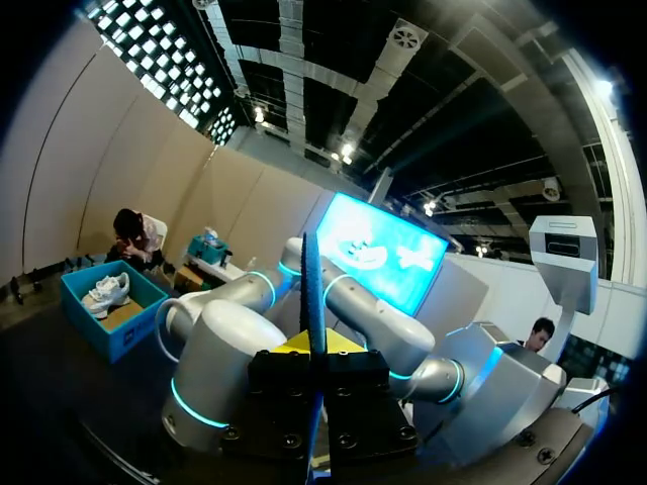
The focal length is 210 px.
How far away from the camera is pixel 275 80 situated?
4974 millimetres

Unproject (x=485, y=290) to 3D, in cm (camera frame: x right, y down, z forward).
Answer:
(198.4, 52.0, 198.8)

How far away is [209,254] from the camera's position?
1.774 m

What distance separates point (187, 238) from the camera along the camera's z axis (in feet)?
7.914

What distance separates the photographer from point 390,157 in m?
6.420

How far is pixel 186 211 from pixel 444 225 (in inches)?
353.77

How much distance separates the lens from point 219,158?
2423 millimetres

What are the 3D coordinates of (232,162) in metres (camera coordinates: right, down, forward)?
(-1.144, -1.091, 2.411)

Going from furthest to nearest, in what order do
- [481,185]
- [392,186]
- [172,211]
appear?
[392,186] → [481,185] → [172,211]

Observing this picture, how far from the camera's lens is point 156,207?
201.8 centimetres

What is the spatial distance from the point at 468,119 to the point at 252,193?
4905 mm

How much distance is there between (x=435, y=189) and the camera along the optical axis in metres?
6.703

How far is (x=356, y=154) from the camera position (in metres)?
7.210

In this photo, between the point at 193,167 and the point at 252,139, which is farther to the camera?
the point at 252,139

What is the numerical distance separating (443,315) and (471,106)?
441.5cm

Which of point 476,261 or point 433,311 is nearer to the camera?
point 433,311

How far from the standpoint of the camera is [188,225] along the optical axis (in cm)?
241.2

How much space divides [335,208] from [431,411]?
1659mm

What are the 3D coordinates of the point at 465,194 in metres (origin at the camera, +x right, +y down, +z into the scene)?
(4.896, -1.803, 5.920)

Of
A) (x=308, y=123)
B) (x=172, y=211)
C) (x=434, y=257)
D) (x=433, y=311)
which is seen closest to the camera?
(x=434, y=257)

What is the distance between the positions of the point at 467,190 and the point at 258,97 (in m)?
7.897

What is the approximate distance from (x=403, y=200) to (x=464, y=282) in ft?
22.457

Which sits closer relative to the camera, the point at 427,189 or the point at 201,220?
the point at 201,220
